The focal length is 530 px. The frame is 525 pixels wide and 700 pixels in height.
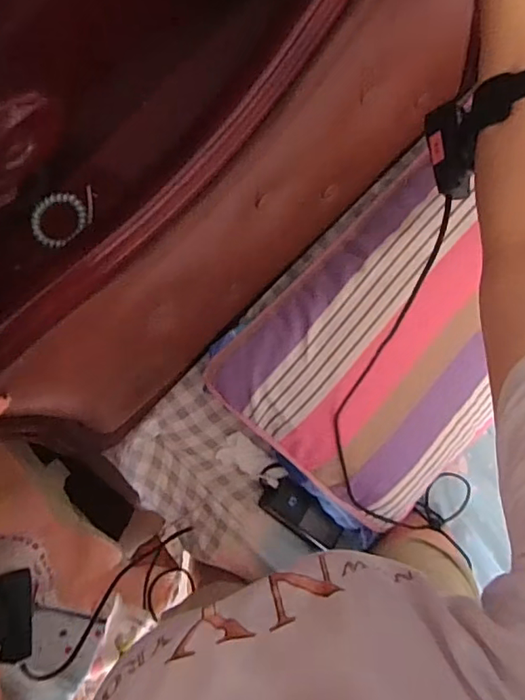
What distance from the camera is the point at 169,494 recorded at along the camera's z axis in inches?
31.01

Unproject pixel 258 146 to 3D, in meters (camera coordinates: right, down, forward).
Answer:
(-0.004, -0.198, 0.513)

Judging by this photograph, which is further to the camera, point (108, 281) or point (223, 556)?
point (223, 556)

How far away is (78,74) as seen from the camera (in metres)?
0.475

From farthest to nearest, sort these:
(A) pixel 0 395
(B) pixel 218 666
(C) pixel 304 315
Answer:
(C) pixel 304 315 > (A) pixel 0 395 > (B) pixel 218 666

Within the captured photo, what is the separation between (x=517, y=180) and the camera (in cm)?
32.8

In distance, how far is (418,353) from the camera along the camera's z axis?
68.0 centimetres

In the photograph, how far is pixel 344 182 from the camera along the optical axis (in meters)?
0.654

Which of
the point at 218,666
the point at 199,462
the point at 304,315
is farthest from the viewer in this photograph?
the point at 199,462

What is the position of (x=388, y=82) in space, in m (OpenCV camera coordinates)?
(0.135, -0.288, 0.568)

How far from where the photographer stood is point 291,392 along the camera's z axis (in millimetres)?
682

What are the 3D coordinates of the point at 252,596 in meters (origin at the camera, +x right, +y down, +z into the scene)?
(-0.006, 0.163, 0.349)

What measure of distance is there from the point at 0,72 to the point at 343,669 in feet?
1.618

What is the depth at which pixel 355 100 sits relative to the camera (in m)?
0.557

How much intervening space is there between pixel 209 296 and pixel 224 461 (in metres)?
0.295

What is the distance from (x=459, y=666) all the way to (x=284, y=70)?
0.465 meters

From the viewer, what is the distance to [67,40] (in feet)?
1.498

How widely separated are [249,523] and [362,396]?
0.913 feet

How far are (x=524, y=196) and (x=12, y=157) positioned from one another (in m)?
0.343

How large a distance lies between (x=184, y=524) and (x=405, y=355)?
41.0cm

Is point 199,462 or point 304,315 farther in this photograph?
point 199,462

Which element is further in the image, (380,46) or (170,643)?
(380,46)

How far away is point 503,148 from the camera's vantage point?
1.124 feet
